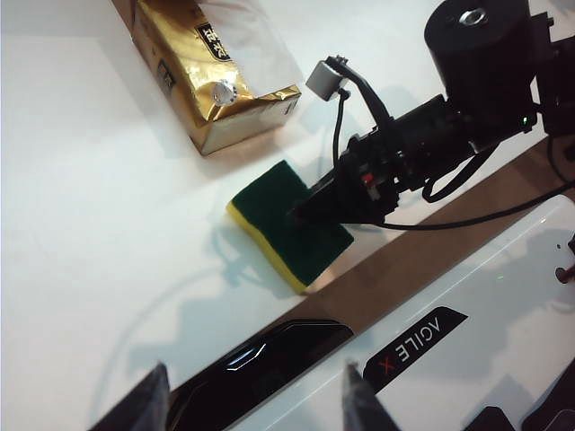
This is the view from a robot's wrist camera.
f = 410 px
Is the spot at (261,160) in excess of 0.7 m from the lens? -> No.
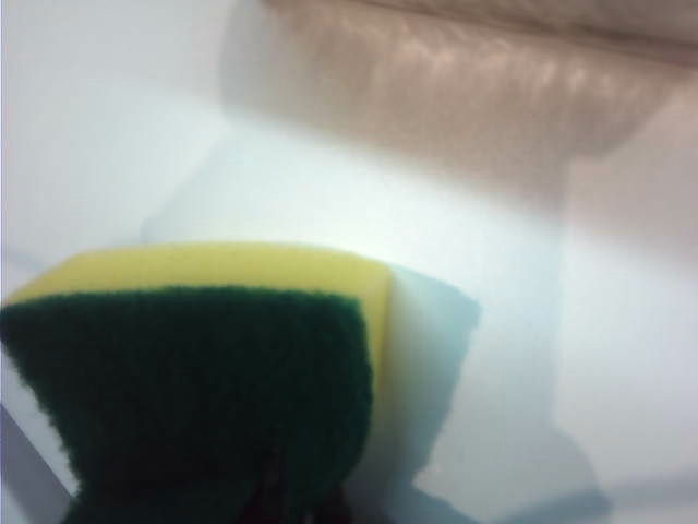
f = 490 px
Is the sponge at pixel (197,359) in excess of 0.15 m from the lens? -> No.
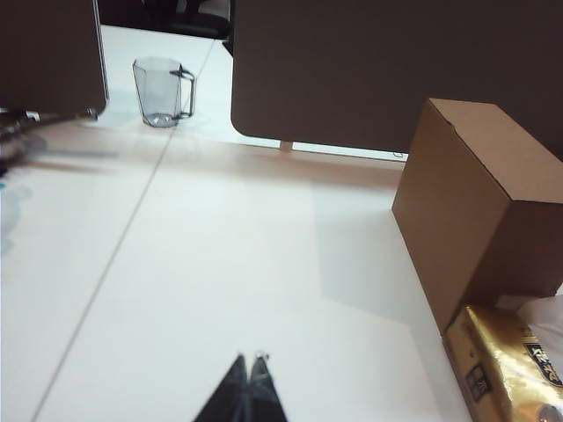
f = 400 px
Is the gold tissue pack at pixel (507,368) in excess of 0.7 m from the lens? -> No.
